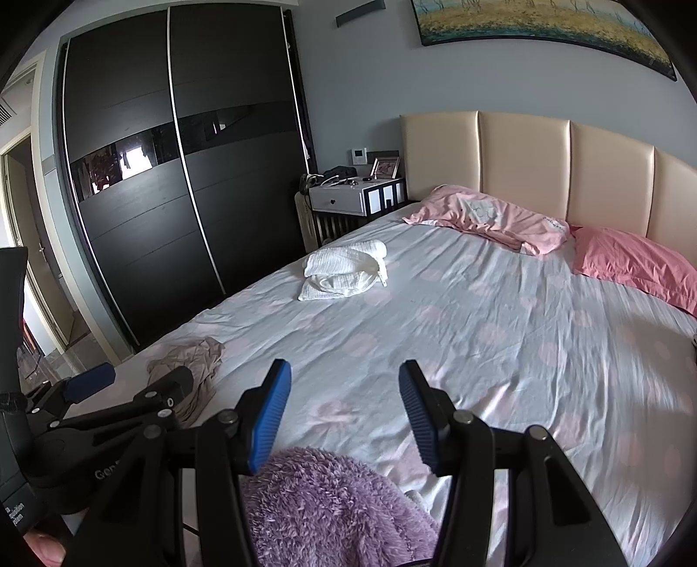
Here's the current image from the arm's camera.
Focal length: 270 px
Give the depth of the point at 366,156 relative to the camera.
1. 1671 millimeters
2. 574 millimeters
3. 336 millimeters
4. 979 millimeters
1
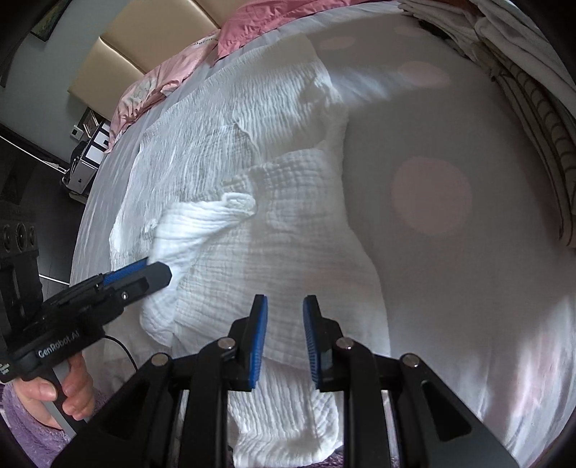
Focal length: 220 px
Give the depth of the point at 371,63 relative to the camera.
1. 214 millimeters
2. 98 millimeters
1
